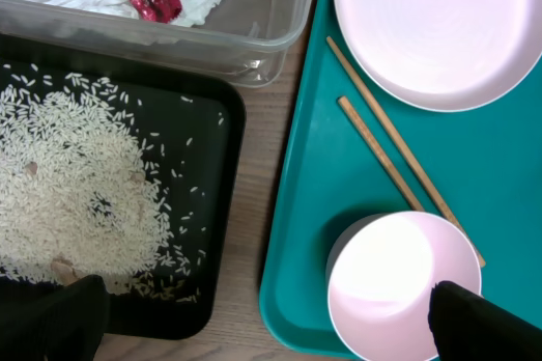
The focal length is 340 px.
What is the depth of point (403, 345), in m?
0.270
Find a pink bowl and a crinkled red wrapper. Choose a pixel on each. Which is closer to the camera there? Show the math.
Pink bowl: at (401, 251), depth ≈ 28.9 cm
Crinkled red wrapper: at (162, 12), depth ≈ 22.5 cm
Comparison: 22.5 < 28.9
Answer: crinkled red wrapper
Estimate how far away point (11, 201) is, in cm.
25.3
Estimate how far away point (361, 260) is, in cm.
28.6
